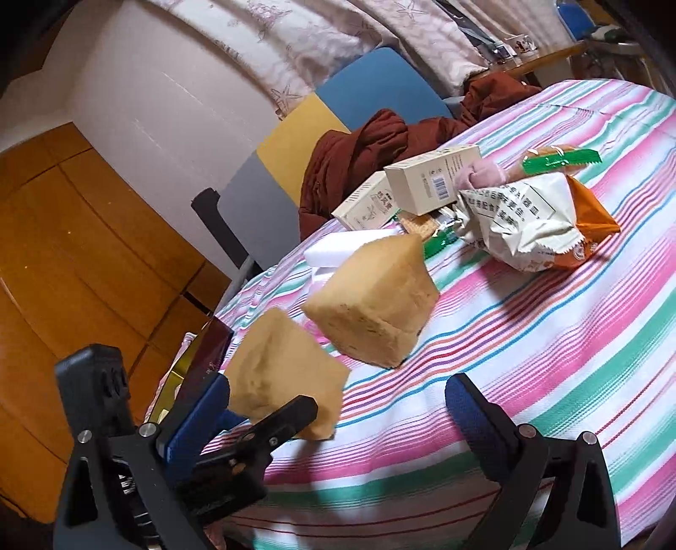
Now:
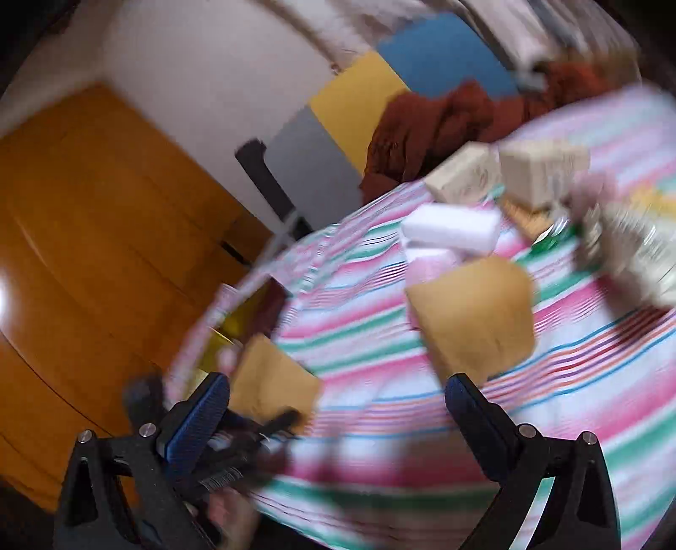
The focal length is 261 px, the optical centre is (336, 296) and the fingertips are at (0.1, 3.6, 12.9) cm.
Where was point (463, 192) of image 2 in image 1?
[367, 218]
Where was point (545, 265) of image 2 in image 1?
[433, 266]
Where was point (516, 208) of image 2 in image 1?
[410, 221]
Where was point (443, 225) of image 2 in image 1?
[342, 249]
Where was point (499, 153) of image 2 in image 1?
[385, 169]
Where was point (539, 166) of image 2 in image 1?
[417, 171]
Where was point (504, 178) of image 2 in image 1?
[393, 193]
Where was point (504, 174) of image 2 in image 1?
[392, 189]
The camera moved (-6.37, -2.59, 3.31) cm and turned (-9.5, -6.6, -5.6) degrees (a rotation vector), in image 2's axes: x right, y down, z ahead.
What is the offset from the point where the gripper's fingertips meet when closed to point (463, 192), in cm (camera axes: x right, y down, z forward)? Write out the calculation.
Match in image 1: (367, 218)
Lens distortion: too large to triangulate
Depth by eye ≈ 27.0 cm
Right of the camera ≈ 15.3 cm
Down from the camera ≈ -12.6 cm
From the fingertips = (right, down, depth) - fingertips = (15.3, -12.6, 27.0) - (0.1, 3.6, 12.9) = (15.2, -16.2, 14.1) cm
If I closed now, would that point be between the fingertips? no
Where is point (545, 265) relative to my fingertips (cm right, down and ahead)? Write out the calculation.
Match in image 1: (433, 266)
Lens distortion: too large to triangulate
Depth by eye ≈ 16.7 cm
Right of the camera ≈ 17.7 cm
Down from the camera ≈ -2.7 cm
From the fingertips = (right, down, depth) - fingertips = (17.7, -2.7, 16.7) - (0.1, 3.6, 12.9) = (17.6, -6.3, 3.8) cm
If I closed now, would that point be between the fingertips? no
